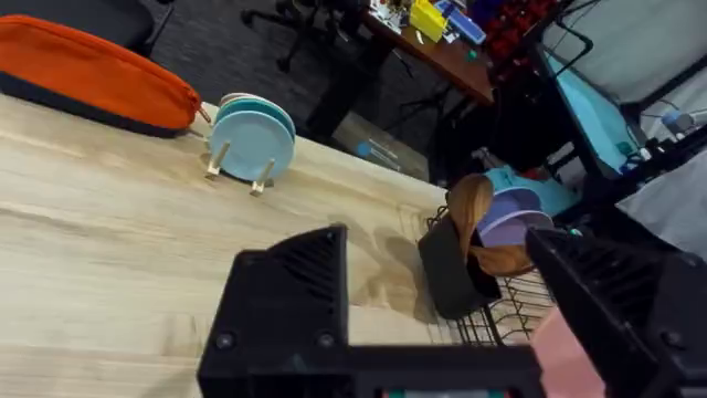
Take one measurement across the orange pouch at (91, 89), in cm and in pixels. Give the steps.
True span: about 10.5 cm
Opposite edges: (83, 117), (106, 41)
Span in pixels = sqrt((106 - 83)^2 + (117 - 41)^2) = 79 px
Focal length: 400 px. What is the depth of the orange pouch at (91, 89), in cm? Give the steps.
Depth = focal length * true span / span in pixels = 400 * 10.5 / 79 = 53.2 cm
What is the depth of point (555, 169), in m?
3.099
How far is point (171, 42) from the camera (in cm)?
197.6
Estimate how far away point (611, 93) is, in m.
2.615
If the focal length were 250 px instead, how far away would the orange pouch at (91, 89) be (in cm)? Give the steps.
Depth = focal length * true span / span in pixels = 250 * 10.5 / 79 = 33.2 cm
